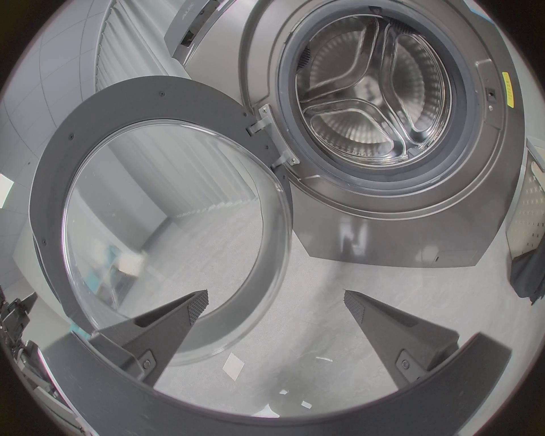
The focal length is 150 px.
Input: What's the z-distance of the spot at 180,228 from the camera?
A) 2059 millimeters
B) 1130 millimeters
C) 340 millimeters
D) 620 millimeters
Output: A
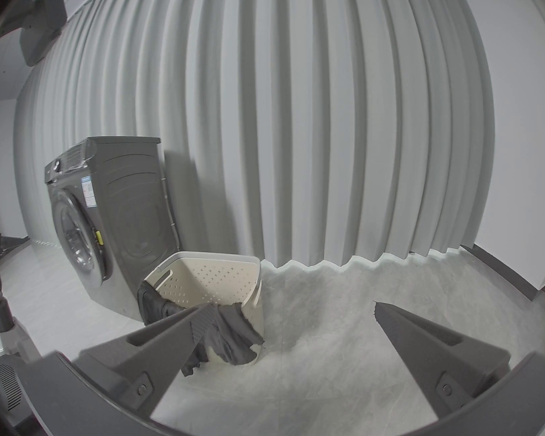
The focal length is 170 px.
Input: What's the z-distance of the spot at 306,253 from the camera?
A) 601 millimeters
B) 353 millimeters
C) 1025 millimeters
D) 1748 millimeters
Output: C
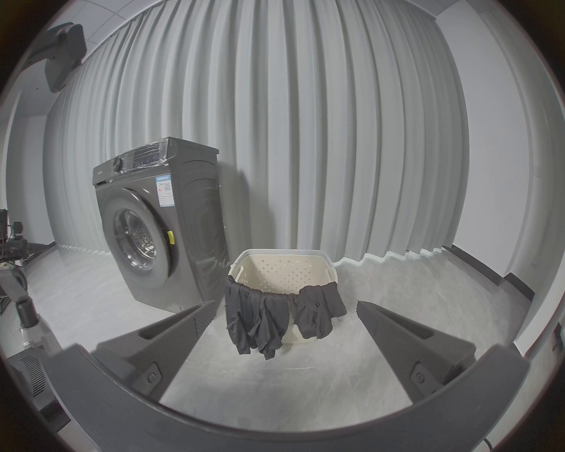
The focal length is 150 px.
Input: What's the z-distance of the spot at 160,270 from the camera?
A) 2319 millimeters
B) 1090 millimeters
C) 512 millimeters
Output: C
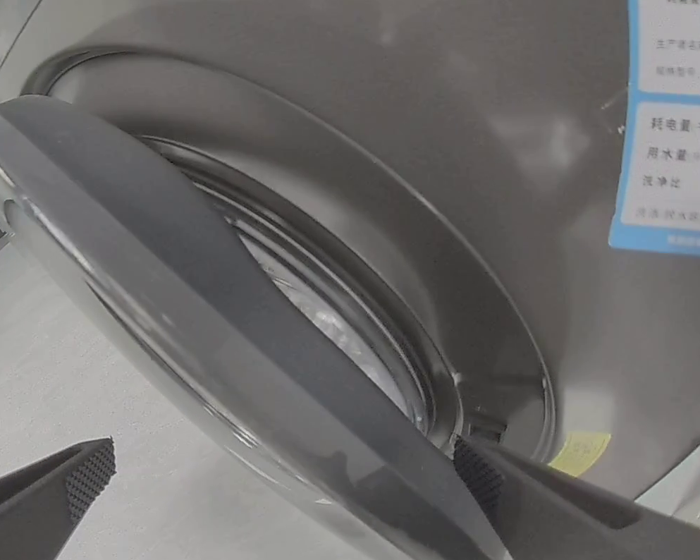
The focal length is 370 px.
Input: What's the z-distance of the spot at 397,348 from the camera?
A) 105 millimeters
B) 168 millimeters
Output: B
